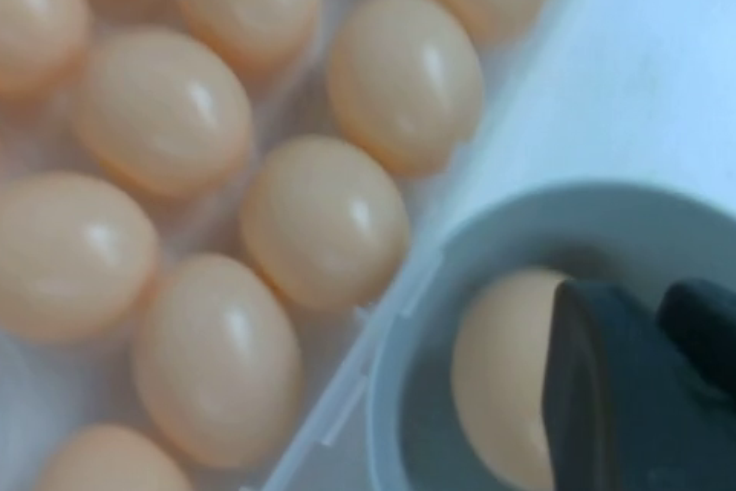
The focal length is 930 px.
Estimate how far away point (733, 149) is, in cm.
29.2
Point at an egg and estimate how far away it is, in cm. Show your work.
Pixel: (214, 347)
Endpoints: (151, 297), (289, 435)
Apparent span = sqrt((289 - 151)^2 + (435 - 297)^2) = 195 px
Physical span: about 5.0 cm
Distance = focal length * physical span / apparent span = 930 * 5.0 / 195 = 23.8 cm
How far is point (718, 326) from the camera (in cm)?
10.1
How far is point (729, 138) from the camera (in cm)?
29.3
